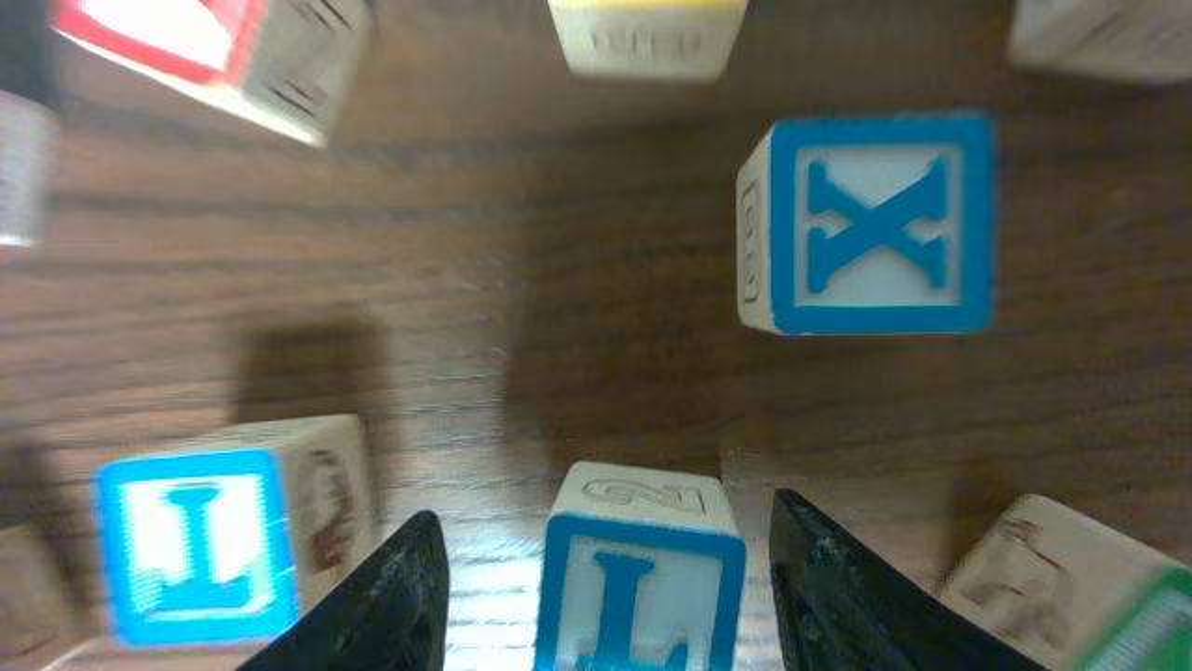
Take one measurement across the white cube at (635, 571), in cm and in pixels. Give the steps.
Actual size ≈ 2.9 cm
Endpoints: (545, 563), (742, 581)
Apparent size = √((742 - 545)² + (581 - 563)²) = 198 px
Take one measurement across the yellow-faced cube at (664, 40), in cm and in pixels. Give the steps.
Actual size ≈ 2.9 cm
Endpoints: (561, 40), (734, 40)
Apparent size = 734 - 561 = 173 px
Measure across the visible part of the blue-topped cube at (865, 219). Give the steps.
Actual size ≈ 3.0 cm
Endpoints: (864, 117), (867, 333)
Apparent size = √((867 - 864)² + (333 - 117)²) = 216 px
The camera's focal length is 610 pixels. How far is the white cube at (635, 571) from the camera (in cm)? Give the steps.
Depth = focal length · actual size / apparent size = 610 · 2.9 / 198 = 8.9 cm
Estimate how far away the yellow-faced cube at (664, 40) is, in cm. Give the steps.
Depth = focal length · actual size / apparent size = 610 · 2.9 / 173 = 10.2 cm
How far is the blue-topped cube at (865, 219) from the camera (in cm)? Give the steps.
Depth = focal length · actual size / apparent size = 610 · 3.0 / 216 = 8.5 cm
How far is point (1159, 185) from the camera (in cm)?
10.9
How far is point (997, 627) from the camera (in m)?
0.098
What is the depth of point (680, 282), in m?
0.117
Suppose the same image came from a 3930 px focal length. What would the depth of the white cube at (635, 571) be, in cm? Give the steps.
Depth = focal length · actual size / apparent size = 3930 · 2.9 / 198 = 57.6 cm
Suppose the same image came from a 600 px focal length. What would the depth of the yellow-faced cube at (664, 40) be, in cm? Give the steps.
Depth = focal length · actual size / apparent size = 600 · 2.9 / 173 = 10.1 cm
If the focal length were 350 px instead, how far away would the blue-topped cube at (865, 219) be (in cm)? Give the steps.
Depth = focal length · actual size / apparent size = 350 · 3.0 / 216 = 4.9 cm
